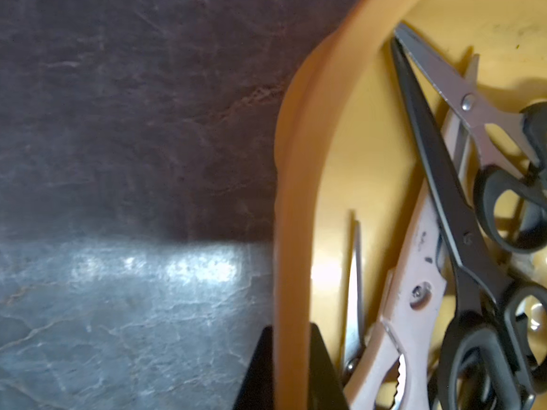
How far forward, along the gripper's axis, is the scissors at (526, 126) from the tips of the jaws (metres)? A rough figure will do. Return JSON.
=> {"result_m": 0.05}
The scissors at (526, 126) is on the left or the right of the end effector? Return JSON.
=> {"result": "right"}
